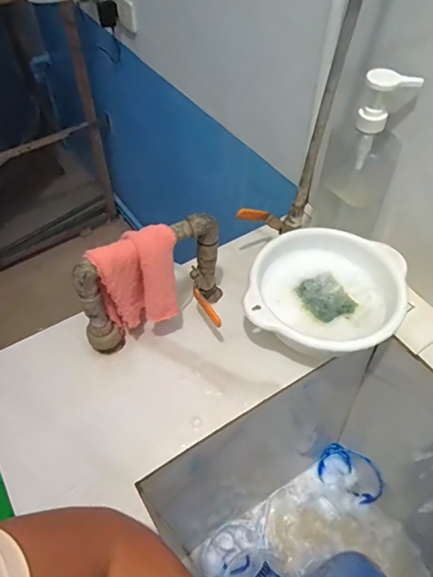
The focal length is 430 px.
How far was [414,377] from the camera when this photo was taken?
818 mm

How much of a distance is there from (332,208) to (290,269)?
0.413 feet

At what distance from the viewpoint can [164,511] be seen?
0.592 meters

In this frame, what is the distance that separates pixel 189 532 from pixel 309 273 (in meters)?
0.541

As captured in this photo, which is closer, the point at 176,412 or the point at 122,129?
the point at 176,412

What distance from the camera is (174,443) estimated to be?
0.529 m

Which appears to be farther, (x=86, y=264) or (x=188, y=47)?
(x=188, y=47)

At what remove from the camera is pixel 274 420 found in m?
0.893

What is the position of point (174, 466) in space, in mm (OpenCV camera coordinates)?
(-52, 224, 536)

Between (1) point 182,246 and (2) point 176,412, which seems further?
(1) point 182,246

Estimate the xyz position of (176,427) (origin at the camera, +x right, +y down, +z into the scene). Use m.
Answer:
(-0.051, 0.177, 0.546)

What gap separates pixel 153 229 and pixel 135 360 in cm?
19.6

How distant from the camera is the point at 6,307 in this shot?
1.727 m

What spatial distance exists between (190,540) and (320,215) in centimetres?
63.1

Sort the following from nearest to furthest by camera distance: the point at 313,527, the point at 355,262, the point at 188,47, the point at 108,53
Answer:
the point at 355,262 → the point at 313,527 → the point at 188,47 → the point at 108,53

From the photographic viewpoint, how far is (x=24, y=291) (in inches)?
68.81

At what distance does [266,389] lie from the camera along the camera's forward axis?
576 millimetres

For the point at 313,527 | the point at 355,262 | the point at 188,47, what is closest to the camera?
the point at 355,262

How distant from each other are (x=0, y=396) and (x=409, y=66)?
661mm

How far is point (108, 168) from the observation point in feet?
5.836

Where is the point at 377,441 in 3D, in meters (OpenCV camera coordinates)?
(0.317, 0.301, 0.854)

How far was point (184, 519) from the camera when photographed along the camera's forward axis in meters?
0.807

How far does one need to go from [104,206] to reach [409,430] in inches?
60.25
